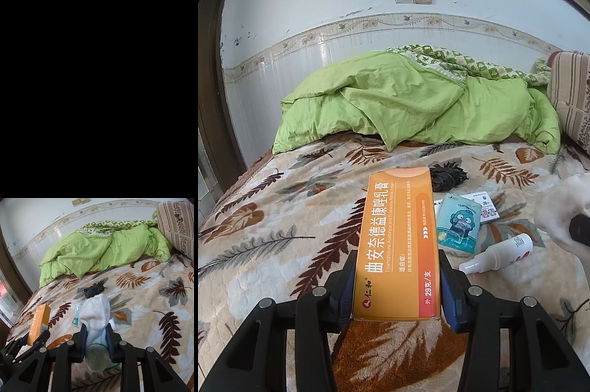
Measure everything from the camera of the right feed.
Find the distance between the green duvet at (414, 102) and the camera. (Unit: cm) 48
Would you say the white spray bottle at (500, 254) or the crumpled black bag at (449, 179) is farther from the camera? crumpled black bag
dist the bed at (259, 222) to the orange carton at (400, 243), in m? 0.32
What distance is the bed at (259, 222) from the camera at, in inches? 11
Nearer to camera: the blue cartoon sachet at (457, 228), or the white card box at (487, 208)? blue cartoon sachet
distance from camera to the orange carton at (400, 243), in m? 0.10
